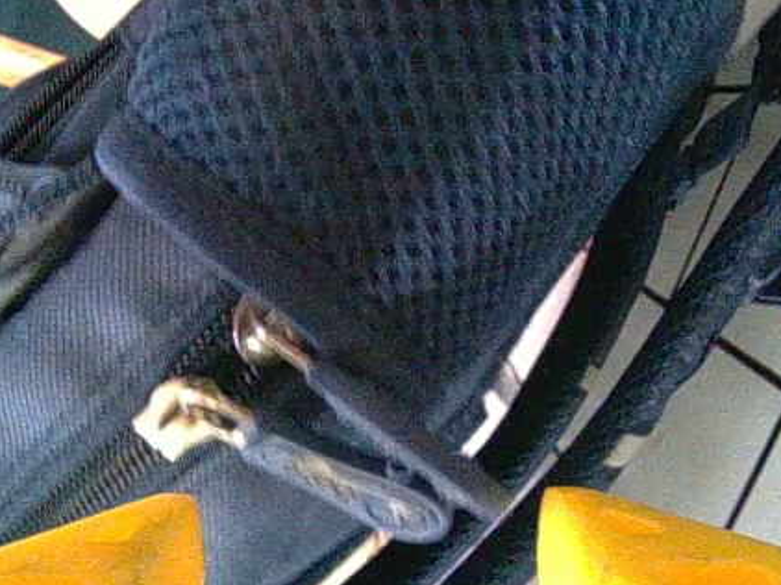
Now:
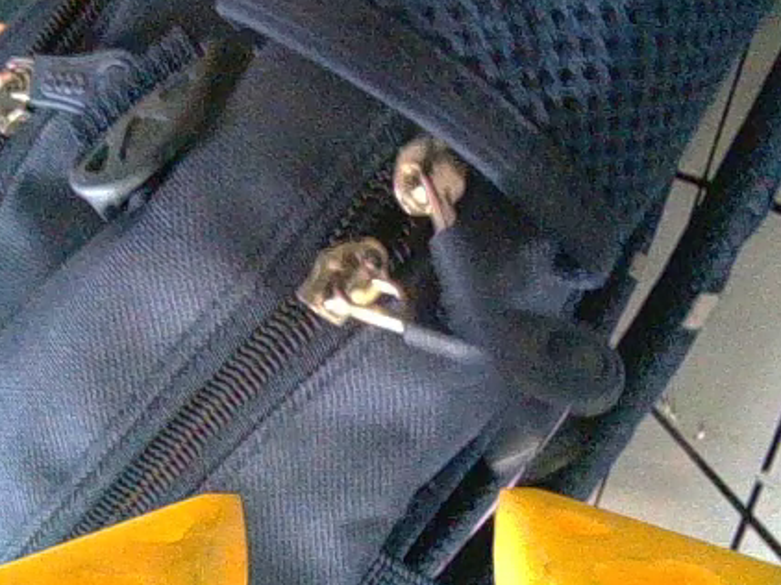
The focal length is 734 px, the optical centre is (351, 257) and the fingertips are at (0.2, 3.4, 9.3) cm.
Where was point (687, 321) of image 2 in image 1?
[609, 459]
